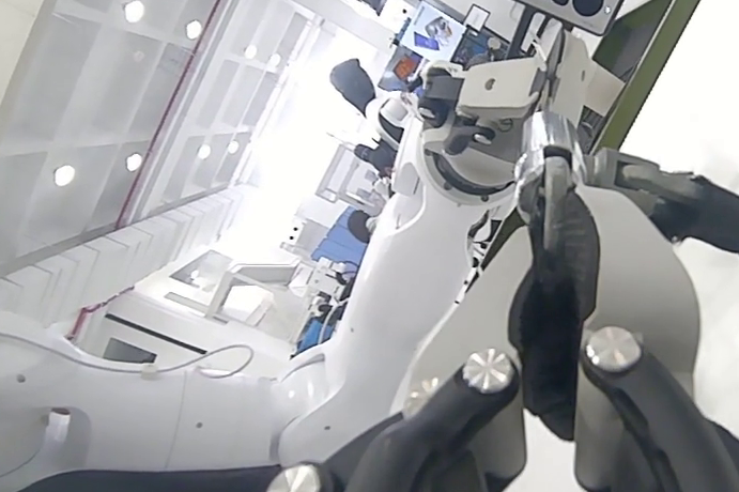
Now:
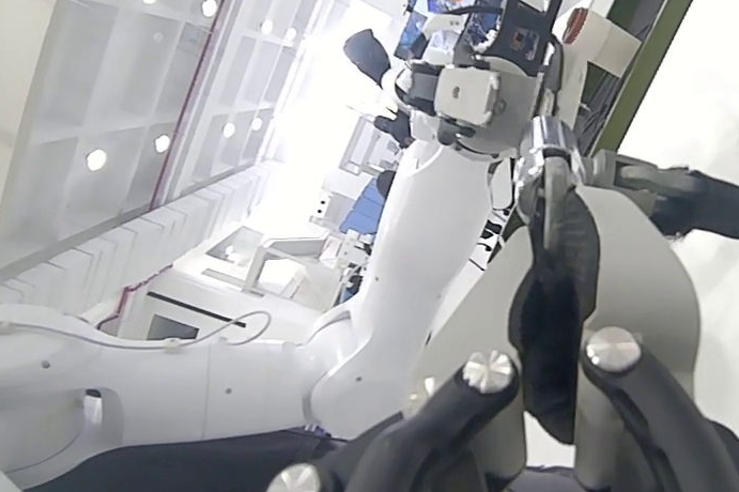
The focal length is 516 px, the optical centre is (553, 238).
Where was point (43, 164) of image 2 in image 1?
[9, 176]
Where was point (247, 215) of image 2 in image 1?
[216, 239]
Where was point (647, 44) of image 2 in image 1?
[631, 85]
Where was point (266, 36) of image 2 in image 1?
[249, 61]
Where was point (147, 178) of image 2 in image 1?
[115, 196]
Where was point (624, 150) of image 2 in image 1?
hidden
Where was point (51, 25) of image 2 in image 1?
[31, 37]
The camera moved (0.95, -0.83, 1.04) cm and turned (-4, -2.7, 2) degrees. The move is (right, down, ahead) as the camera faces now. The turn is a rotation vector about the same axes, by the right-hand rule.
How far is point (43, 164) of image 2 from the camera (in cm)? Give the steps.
Match in image 1: (9, 176)
Lens distortion: too large to triangulate
Depth by eye ≈ 430.0 cm
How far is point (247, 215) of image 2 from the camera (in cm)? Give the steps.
Match in image 1: (216, 239)
Lens distortion: too large to triangulate
Depth by eye ≈ 668.8 cm
